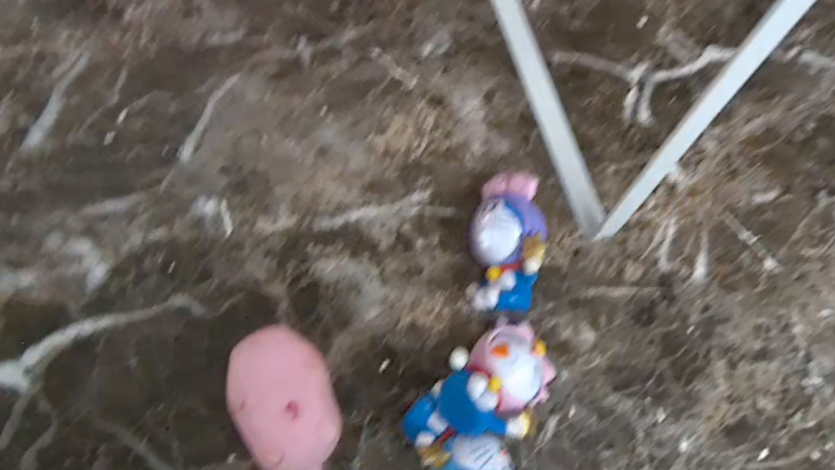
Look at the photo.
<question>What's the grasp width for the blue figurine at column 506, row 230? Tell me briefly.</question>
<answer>The blue figurine at column 506, row 230: about 2.9 centimeters.</answer>
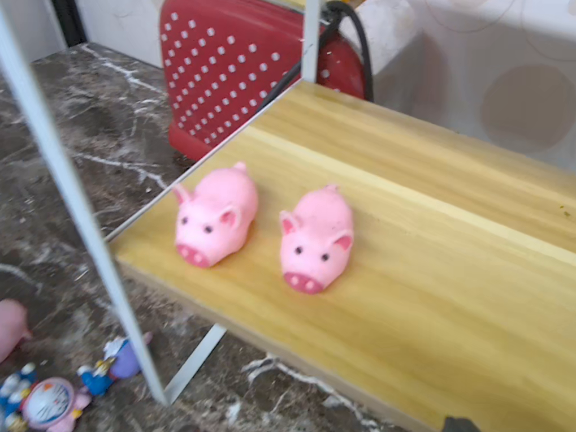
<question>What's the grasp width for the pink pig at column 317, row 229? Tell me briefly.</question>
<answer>The pink pig at column 317, row 229: about 3.0 centimeters.</answer>
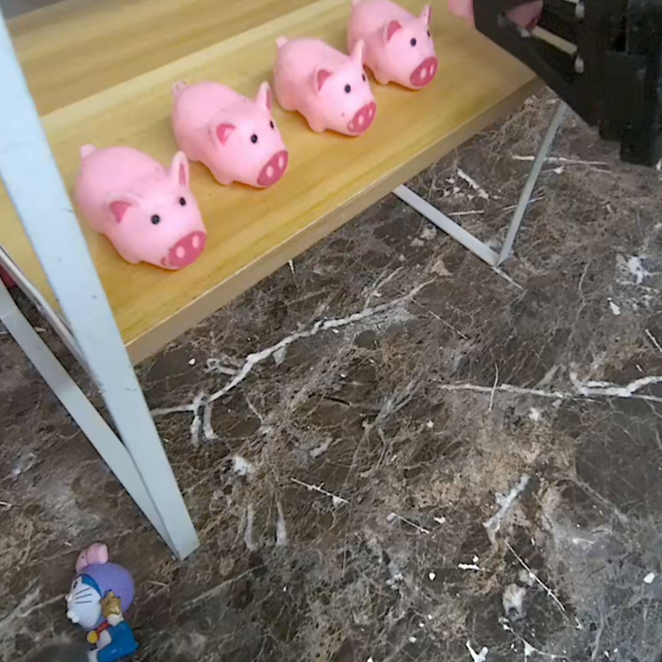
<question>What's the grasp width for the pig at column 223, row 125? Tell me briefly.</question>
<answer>The pig at column 223, row 125: about 4.0 centimeters.</answer>
